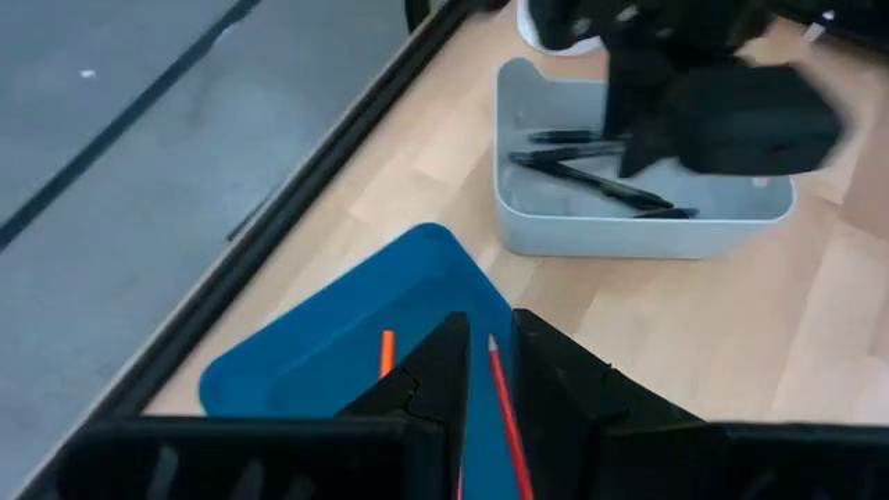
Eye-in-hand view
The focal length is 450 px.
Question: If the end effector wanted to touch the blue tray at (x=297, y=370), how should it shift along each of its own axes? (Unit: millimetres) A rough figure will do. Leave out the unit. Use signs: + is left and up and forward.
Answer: (125, -143, 192)

